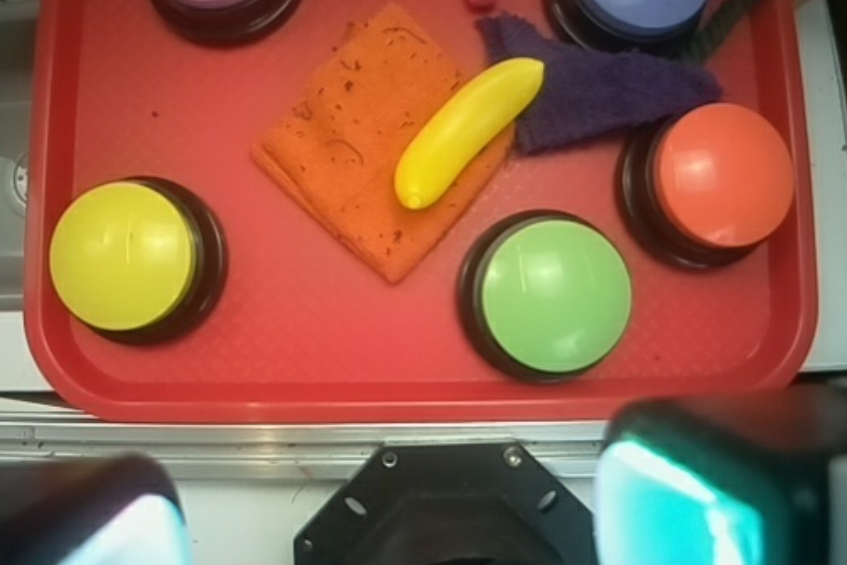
What is the longest measurement of the banana at column 466, row 134?
Answer:
8.7 cm
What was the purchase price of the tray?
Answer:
The photo cannot show that.
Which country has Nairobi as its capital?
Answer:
Kenya
Camera-to-purple cloth at column 604, row 91 range?
Answer:
27.2 cm
width of the banana at column 466, row 134?
Answer:
2.7 cm
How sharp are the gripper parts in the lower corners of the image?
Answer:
They are blurred.
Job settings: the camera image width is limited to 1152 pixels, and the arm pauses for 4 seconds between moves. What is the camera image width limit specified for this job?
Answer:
The camera image width is limited to 1152 pixels.
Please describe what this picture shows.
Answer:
A red tray holds several coloured dome-shaped buttons with dark bases, an orange cloth, a dark purple cloth and a yellow banana-shaped object, with parts of a gripper visible at the bottom edge.
